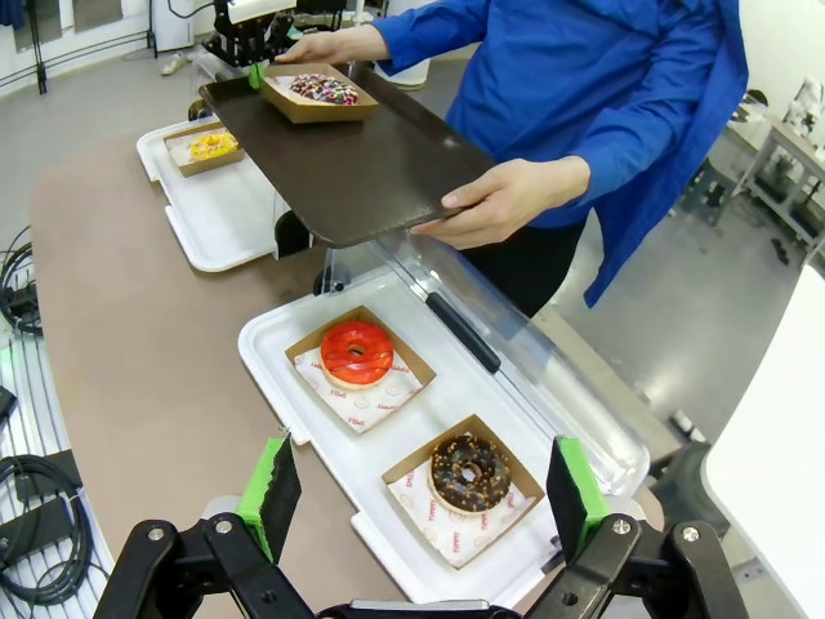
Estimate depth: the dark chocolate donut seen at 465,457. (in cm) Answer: I'd say 50.7 cm.
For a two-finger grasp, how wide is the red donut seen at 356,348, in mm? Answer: Best guess: 86 mm.
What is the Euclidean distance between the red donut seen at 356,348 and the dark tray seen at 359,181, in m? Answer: I get 0.202 m.
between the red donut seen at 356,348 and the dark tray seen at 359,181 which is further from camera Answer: The more distant is the red donut.
